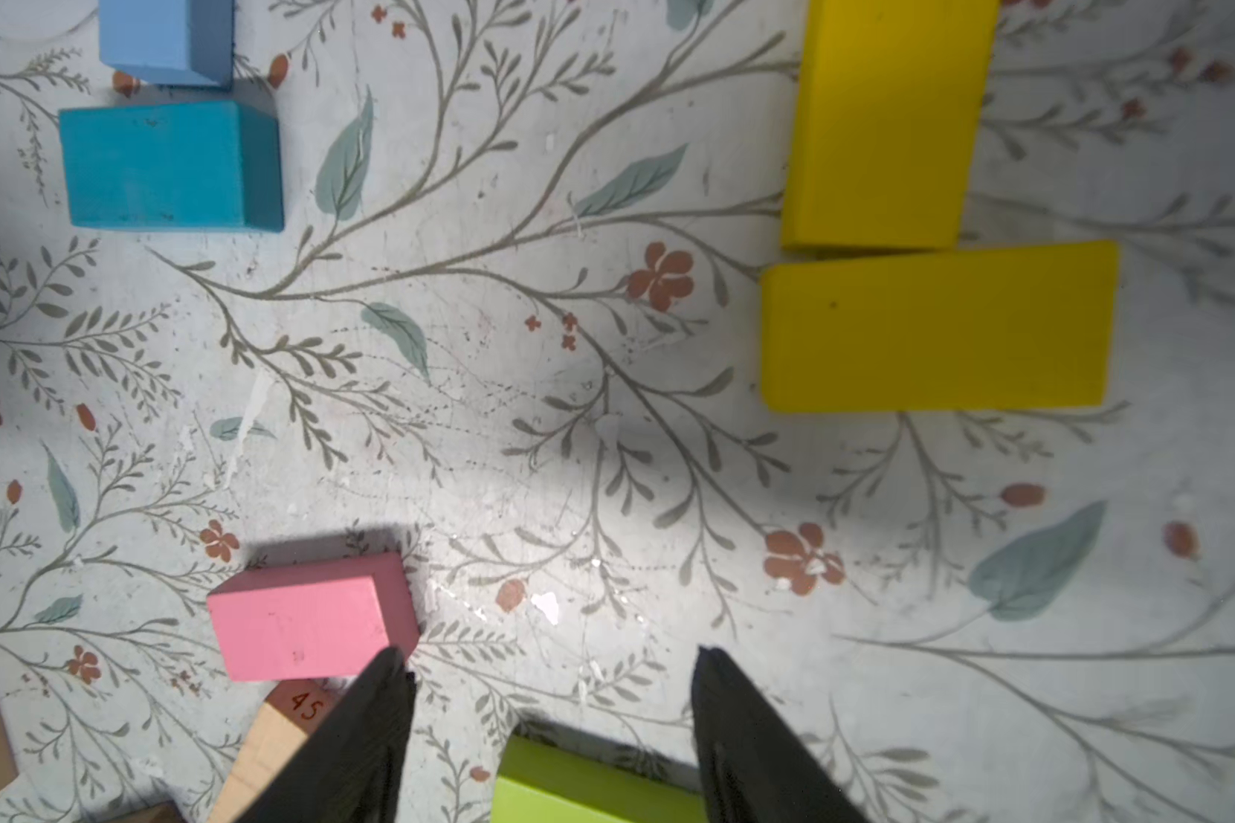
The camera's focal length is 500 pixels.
From where the camera stands, is the pink domino-shaped building block at (x=307, y=619) or the yellow block at (x=976, y=328) closer?

It looks like the yellow block is nearer.

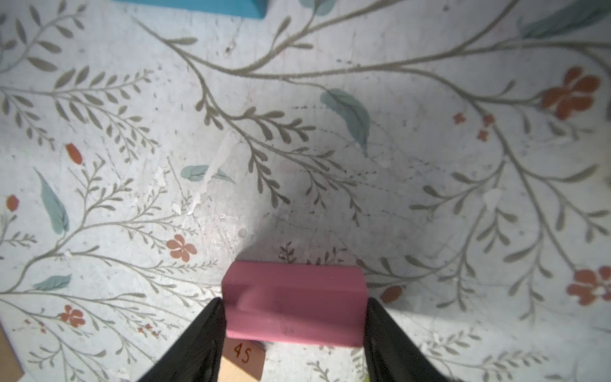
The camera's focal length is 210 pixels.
From where the camera stands, is the tan block at (x=242, y=360) or the pink block at (x=287, y=303) closer?

It looks like the pink block is nearer.

